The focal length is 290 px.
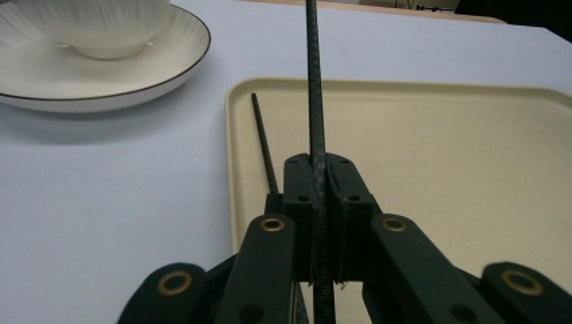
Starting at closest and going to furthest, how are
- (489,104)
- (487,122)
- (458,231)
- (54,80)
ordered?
(458,231)
(54,80)
(487,122)
(489,104)

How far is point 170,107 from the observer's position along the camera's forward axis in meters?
0.232

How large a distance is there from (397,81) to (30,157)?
29.6cm

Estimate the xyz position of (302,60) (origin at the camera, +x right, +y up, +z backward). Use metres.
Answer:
(0.018, 0.110, -0.315)

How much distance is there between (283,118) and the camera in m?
0.239

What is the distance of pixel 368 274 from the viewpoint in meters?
0.074

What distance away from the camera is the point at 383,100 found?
27.9 centimetres

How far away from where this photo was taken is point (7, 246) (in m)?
0.143

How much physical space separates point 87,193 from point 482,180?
0.271 m

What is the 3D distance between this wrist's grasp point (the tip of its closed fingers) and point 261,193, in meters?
0.075

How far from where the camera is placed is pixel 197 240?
0.523 ft

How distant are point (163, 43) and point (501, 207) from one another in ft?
1.028

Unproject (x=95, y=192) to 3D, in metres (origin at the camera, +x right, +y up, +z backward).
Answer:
(-0.112, -0.018, -0.171)

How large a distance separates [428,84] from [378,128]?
0.092 meters

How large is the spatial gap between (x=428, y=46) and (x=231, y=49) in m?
0.265

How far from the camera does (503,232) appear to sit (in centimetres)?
19.0

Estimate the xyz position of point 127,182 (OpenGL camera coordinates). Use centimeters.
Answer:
(-9.7, -1.3, -17.8)

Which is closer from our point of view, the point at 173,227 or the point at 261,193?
the point at 173,227

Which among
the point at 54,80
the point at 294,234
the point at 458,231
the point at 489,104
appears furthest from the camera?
the point at 489,104

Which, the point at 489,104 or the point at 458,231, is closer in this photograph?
the point at 458,231

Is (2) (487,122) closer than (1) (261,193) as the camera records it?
No

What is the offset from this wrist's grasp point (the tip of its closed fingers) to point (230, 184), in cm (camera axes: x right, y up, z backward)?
(-4.2, -0.5, -5.6)

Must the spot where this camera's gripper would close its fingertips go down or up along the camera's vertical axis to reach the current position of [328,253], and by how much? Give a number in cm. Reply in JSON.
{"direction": "down", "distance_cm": 1.8}

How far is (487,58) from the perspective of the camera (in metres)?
0.392

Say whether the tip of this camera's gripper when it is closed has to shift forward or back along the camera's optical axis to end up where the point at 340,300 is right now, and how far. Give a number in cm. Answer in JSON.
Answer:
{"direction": "forward", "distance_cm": 2.8}

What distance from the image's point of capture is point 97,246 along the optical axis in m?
0.149

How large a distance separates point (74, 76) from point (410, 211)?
27.3 cm
